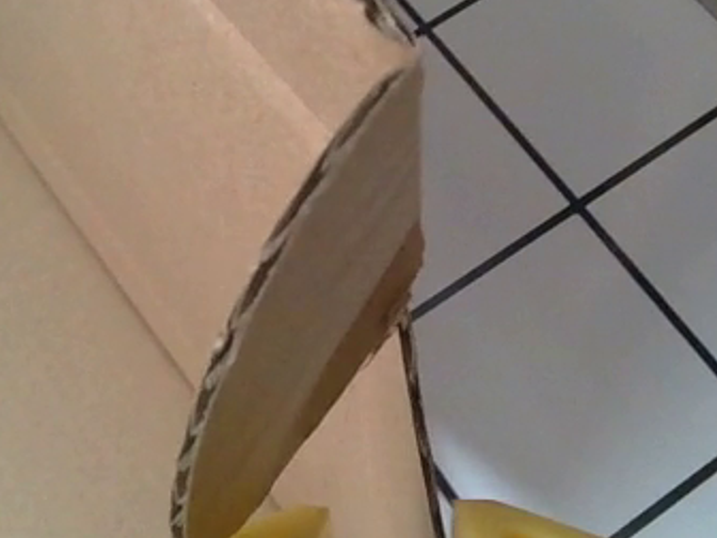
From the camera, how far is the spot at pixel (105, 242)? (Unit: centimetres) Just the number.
31.1
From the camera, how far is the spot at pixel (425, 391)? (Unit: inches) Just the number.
11.7
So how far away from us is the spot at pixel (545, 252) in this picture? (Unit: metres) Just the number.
0.310
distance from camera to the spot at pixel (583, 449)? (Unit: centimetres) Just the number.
28.5
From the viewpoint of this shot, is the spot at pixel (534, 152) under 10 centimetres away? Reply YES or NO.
NO
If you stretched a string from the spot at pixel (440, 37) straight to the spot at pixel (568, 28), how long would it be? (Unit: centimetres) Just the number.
5.3
